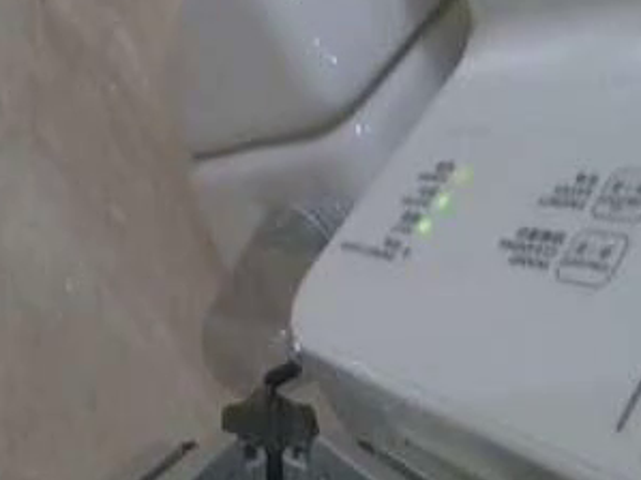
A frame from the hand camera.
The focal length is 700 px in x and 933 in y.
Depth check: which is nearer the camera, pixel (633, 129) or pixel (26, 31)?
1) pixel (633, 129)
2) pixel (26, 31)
1
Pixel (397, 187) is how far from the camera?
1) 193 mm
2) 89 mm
1
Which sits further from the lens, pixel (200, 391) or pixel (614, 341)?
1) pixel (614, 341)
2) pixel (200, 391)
2
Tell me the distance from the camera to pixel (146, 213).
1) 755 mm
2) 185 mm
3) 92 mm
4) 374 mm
4
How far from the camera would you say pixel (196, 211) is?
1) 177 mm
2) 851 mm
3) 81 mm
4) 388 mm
4
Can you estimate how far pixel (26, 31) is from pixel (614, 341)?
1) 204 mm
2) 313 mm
2
